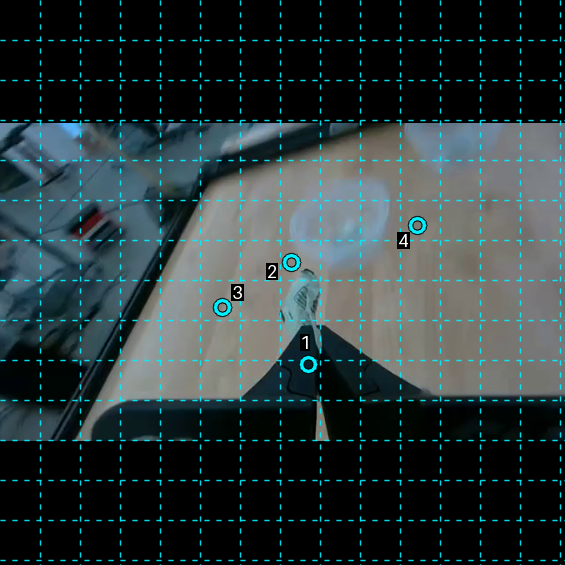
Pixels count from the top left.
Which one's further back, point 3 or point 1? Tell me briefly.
Between point 1 and point 3, the one that lies farther from the camera is point 3.
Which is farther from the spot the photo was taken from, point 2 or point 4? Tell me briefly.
Comparing point 2 with point 4, the object at greater depth is point 2.
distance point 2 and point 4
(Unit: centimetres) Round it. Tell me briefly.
The straight-line distance between point 2 and point 4 is 15 cm.
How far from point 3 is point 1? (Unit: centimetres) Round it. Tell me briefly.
The segment joining point 1 and point 3 has a length of 30 cm.
